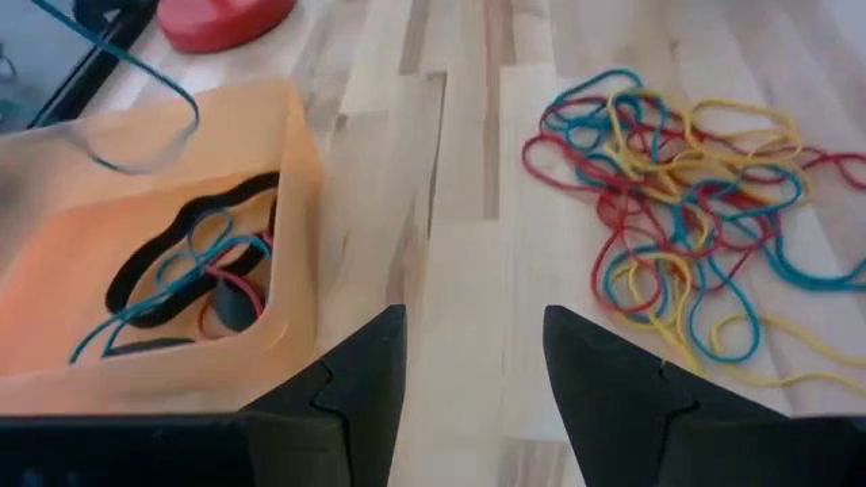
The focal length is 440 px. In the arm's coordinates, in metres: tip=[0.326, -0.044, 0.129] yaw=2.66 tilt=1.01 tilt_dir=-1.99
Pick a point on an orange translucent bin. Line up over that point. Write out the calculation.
Orange translucent bin: pixel (83, 211)
Spot straight below the gripper: (488, 445)
Gap right in the image ≈ -0.302 m
Gap up in the image ≈ 0.179 m
Image right, in the arm's axes = (cos(yaw), sin(yaw)) = (cos(2.66), sin(2.66)) = (-0.886, 0.463)
Image up, in the arm's axes = (-sin(yaw), cos(yaw)) = (-0.463, -0.886)
Move = gap right · image right + gap up · image up = -0.302 · (-0.886, 0.463) + 0.179 · (-0.463, -0.886) = (0.185, -0.298) m
New position = tip + move = (0.326, -0.044) + (0.185, -0.298) = (0.511, -0.342) m
Length of the move = √(0.185² + (-0.298)²) = 0.351 m
Already lined up (within 0.02 m)? 0.351 ≥ 0.02, so no
